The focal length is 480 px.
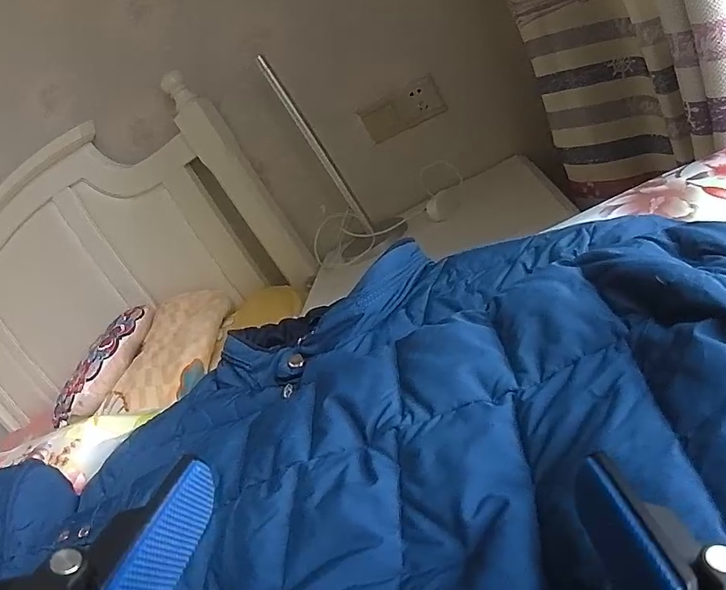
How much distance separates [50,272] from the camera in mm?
1226

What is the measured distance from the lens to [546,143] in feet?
3.242

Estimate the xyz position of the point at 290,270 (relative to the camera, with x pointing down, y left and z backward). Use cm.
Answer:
(-5.9, 17.2, -114.1)

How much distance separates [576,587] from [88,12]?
4.439 ft

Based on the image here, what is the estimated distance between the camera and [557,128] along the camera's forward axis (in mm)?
717

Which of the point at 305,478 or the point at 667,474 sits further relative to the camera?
the point at 305,478

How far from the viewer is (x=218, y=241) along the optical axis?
113.6 centimetres

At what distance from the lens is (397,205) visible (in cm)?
109.1

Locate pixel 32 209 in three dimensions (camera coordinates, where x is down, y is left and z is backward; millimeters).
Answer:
(-256, 935, -1126)

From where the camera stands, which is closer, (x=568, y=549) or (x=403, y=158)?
(x=568, y=549)

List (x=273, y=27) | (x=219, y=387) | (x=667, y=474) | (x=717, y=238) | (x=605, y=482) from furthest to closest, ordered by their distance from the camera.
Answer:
1. (x=273, y=27)
2. (x=219, y=387)
3. (x=717, y=238)
4. (x=667, y=474)
5. (x=605, y=482)

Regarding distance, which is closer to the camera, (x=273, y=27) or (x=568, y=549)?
(x=568, y=549)

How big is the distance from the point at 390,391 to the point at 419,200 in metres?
0.905

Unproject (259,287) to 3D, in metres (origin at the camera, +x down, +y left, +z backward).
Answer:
(-0.020, 0.255, -1.185)

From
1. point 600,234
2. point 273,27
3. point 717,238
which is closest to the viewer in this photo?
point 717,238

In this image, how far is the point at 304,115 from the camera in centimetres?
100.8

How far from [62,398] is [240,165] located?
69.0 cm

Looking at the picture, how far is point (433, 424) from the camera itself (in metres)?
0.188

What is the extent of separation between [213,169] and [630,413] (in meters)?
1.050

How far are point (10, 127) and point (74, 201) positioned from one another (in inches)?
13.49

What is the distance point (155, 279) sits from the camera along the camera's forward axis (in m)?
1.204

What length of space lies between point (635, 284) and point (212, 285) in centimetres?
113.6

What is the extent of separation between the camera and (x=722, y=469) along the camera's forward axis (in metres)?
0.095
